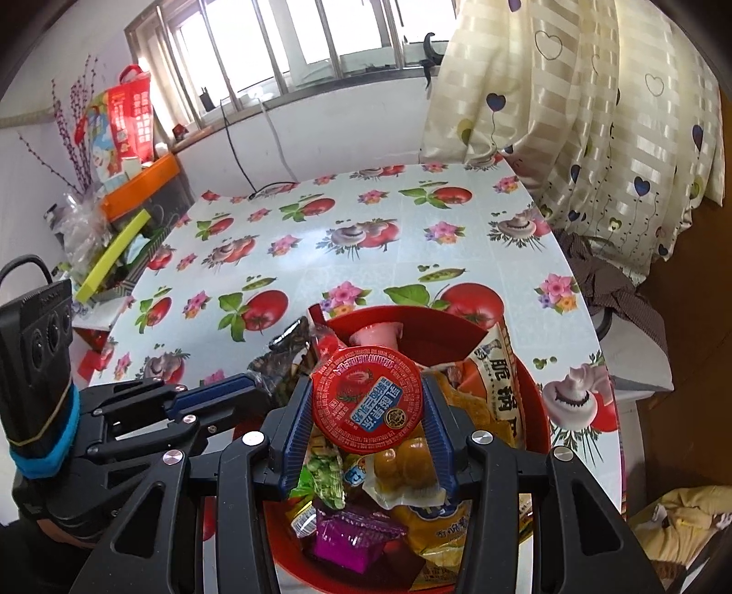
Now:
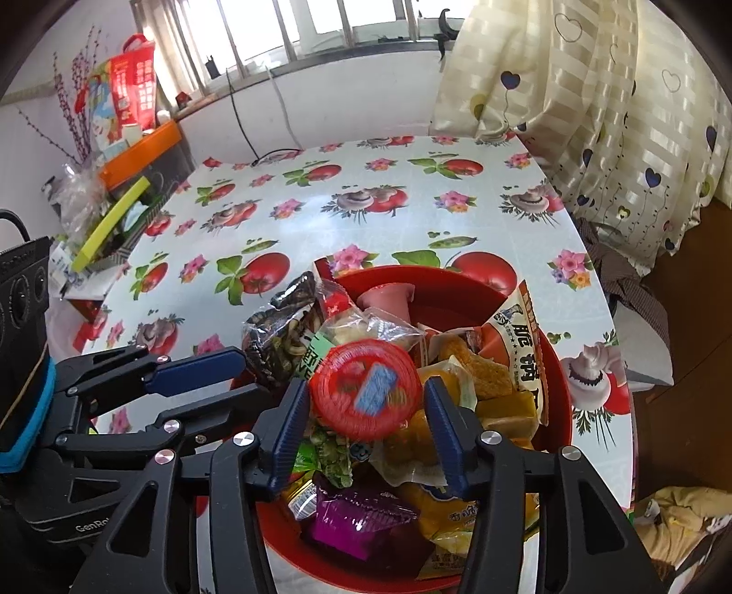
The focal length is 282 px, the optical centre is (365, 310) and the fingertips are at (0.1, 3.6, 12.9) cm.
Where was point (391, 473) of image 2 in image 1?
[382, 497]
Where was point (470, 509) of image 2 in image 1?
[455, 527]
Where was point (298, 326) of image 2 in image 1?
[296, 366]
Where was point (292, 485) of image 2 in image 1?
[294, 506]
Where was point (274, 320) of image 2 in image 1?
[275, 364]
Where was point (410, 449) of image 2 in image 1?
[399, 476]
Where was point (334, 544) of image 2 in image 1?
[333, 559]
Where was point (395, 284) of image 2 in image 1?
[384, 324]
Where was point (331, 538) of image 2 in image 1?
[330, 554]
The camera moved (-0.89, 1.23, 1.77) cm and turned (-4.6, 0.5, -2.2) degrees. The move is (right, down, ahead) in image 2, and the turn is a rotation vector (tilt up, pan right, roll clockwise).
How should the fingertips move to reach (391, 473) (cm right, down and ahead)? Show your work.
In image 1: (382, 497)
Lens distortion: noticeable, but triangulation still works here
Without the rotation = (382, 497) rotated by (4.6, -0.5, 2.2) degrees = (372, 466)
Disparity in x = 372 - 391 = -19 px
Pixels from centre = 372 - 365 = 7 px
Depth = (focal length * move right - pixels from centre * move ahead) / disparity = (282 * (-0.89) - 7 * 1.77) / (-19) = (-250.98 - 12.39) / (-19) = -263.37 / (-19) = 13.9 cm
Right of the camera: about 1.4 cm
Down from the camera: about 9.1 cm
Offset = (right, down, depth) - fingertips = (1.4, 9.1, 13.9) - (0.1, 3.6, 12.9) = (1.3, 5.5, 1.0) cm
Would the fingertips close on that exact spot? no
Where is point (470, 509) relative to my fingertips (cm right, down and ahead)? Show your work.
In image 1: (455, 527)
Lens distortion: too large to triangulate
Depth: about 11.0 cm
Right of the camera: about 5.3 cm
Down from the camera: about 10.1 cm
Offset = (right, down, depth) - fingertips = (5.3, 10.1, 11.0) - (0.1, 3.6, 12.9) = (5.2, 6.5, -1.9) cm
Would the fingertips close on that exact spot? no
